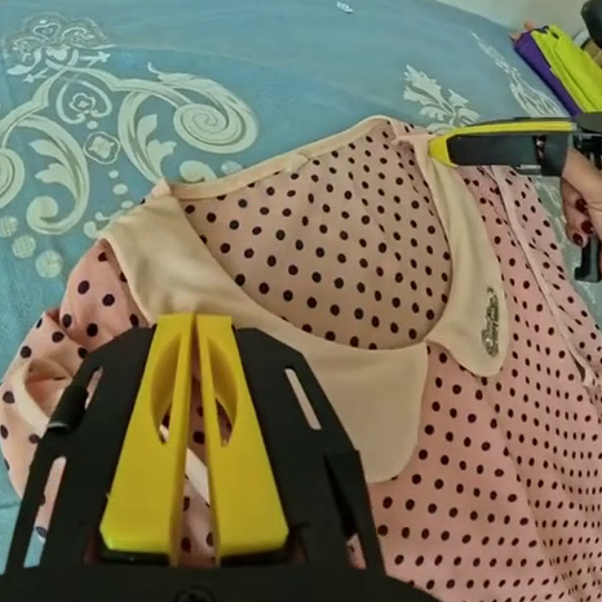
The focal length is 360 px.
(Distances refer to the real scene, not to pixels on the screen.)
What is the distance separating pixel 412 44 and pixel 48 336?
51.3 cm

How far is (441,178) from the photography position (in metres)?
0.277

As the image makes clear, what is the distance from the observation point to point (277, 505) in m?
0.065

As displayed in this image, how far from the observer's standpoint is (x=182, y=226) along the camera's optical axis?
7.45 inches

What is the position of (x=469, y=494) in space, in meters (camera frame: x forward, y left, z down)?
(0.199, -0.112, 0.113)

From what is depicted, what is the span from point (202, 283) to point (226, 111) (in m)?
0.141

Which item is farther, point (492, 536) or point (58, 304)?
point (492, 536)

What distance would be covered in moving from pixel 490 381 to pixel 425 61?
1.243 feet

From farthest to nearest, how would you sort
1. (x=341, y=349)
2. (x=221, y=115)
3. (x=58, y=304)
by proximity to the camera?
(x=221, y=115) > (x=341, y=349) > (x=58, y=304)

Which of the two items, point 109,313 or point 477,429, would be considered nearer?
point 109,313

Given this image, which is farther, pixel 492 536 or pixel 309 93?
pixel 309 93

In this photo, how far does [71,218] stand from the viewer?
0.562 ft

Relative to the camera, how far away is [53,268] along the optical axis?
15.8 cm

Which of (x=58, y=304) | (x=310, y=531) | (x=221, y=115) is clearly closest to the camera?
(x=310, y=531)

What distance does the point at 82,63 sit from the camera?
0.706 ft

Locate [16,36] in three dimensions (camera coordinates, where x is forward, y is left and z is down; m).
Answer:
(0.205, 0.228, -0.249)

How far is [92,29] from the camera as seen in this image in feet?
0.767

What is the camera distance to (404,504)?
0.598 ft

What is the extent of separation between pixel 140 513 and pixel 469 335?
22.8cm

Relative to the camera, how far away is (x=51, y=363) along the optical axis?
0.134m

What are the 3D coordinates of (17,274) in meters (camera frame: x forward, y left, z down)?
(0.149, 0.145, -0.017)

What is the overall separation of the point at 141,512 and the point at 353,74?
374 mm

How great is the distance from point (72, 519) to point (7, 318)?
0.141 metres
